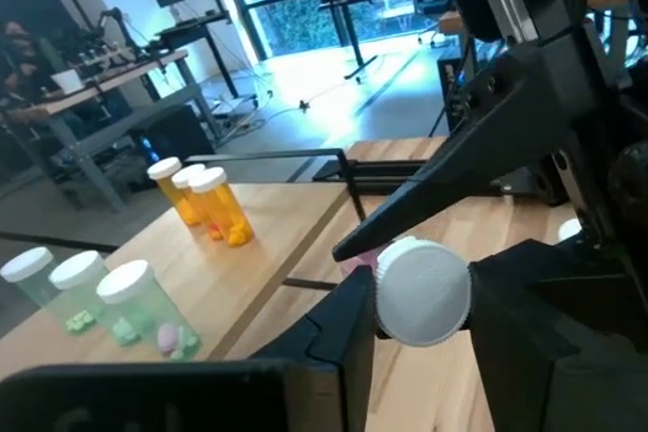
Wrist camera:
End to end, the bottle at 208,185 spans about 6 cm.
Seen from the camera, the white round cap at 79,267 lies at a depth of 23 cm.
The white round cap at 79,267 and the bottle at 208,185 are 9 cm apart.
